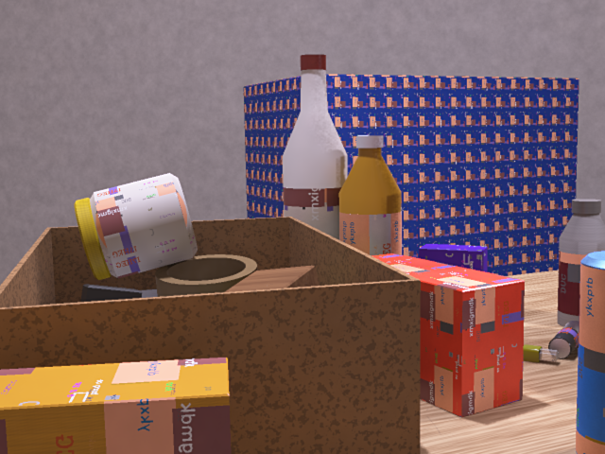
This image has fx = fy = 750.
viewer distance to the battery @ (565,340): 0.69 metres
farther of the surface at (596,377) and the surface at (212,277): the surface at (212,277)
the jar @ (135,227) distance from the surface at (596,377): 0.42 metres
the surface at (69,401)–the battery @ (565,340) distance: 0.49 metres
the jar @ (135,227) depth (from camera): 0.69 metres
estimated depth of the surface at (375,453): 0.48 metres
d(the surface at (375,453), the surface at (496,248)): 1.77 metres
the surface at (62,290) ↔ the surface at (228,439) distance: 0.49 metres
